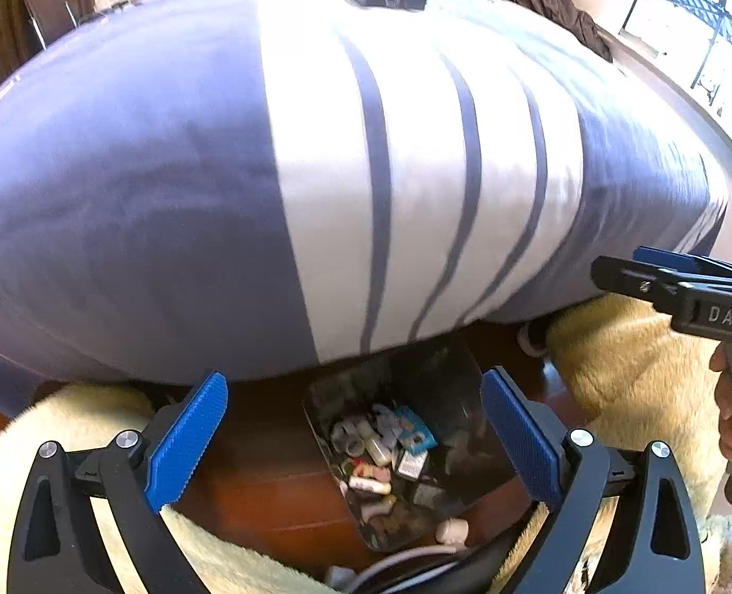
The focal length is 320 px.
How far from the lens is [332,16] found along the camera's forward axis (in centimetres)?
19.2

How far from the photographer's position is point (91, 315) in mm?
150

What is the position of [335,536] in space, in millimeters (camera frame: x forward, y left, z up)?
(415, 46, -387)

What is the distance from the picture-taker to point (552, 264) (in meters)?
0.25

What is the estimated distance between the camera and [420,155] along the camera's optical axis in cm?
14.8

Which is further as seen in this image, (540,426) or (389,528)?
(389,528)

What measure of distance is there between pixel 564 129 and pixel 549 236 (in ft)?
0.26

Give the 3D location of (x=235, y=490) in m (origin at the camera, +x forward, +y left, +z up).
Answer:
(0.430, 0.210, -0.322)

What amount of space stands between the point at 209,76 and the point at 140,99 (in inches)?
1.56

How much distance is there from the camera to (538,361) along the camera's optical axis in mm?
618

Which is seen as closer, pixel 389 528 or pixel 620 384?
pixel 620 384

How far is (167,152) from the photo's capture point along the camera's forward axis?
4.55 inches

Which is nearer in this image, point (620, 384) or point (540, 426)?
point (540, 426)

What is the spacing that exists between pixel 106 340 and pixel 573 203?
35.5 cm

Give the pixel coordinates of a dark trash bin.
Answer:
(440, 379)

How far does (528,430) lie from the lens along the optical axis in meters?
0.08

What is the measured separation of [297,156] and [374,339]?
20.5cm

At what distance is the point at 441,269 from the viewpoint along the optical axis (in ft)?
0.72
